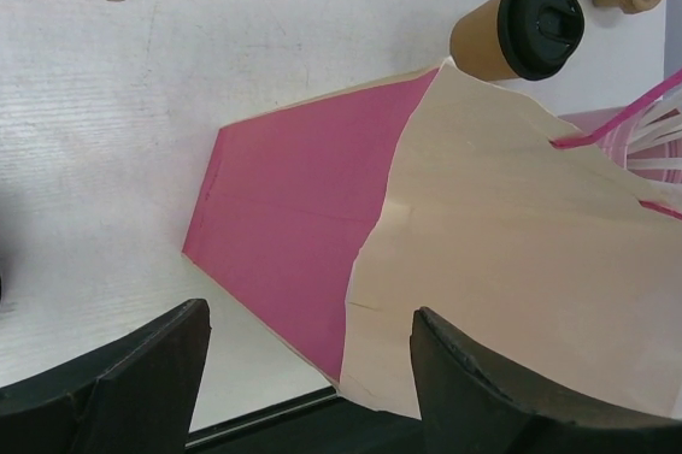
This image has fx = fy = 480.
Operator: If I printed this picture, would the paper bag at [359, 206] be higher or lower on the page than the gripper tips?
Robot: higher
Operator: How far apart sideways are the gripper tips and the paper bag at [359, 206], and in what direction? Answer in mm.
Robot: right 17 mm
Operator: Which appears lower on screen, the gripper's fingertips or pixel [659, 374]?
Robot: pixel [659, 374]
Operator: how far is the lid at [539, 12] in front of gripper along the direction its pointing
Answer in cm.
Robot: 32.9 cm
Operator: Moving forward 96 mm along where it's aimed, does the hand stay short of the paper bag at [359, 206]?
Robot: nope
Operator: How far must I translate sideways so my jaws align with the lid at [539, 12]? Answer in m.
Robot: right 0.180 m
